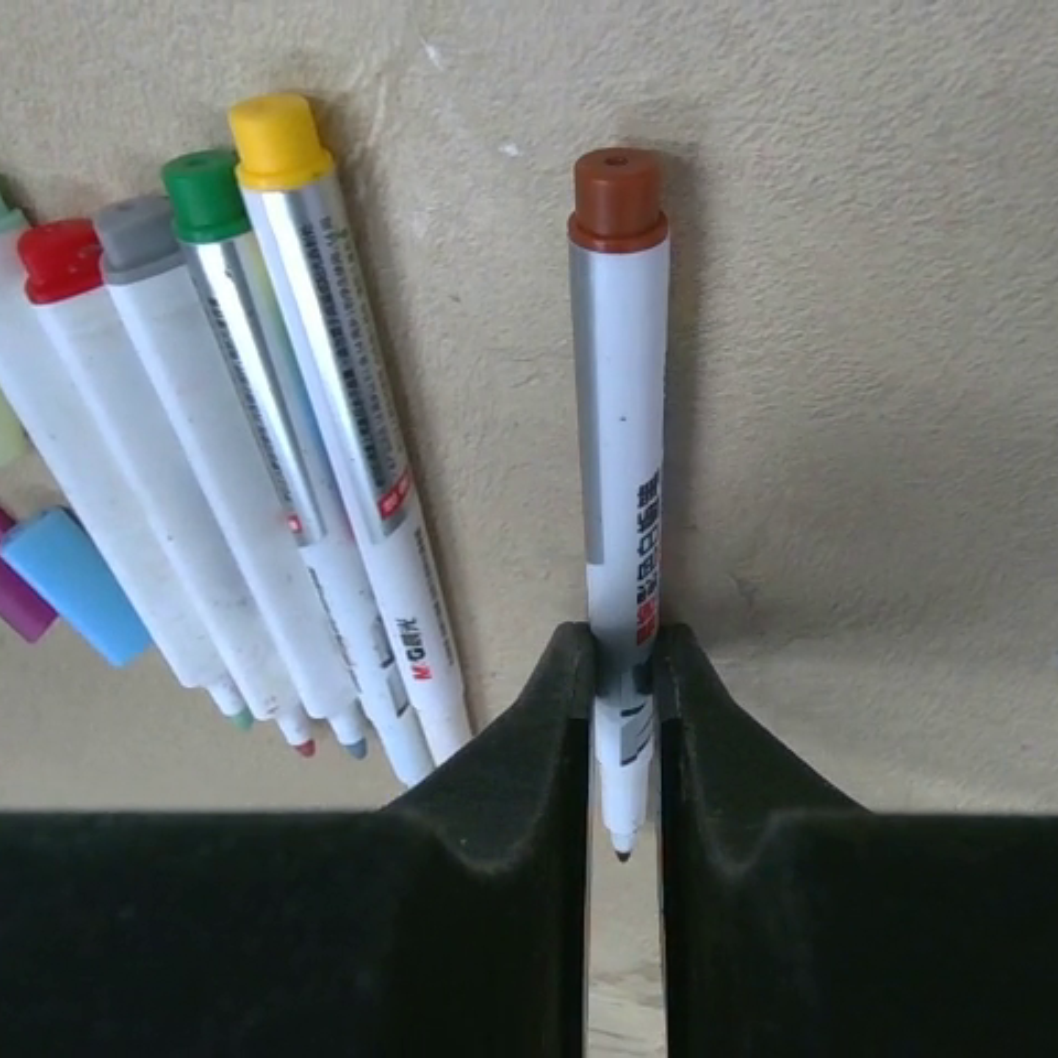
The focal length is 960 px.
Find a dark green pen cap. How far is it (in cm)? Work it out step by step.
Pixel: (201, 175)
Edge pixels: (195, 152), (215, 240)
Span in pixels = √((215 − 195)² + (240 − 152)²) = 90 px
Real span ≈ 1.0 cm
Distance = focal length × real span / span in pixels = 960 × 1.0 / 90 = 10.7 cm
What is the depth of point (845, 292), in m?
0.106
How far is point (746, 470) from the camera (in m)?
0.126
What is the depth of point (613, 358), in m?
0.107
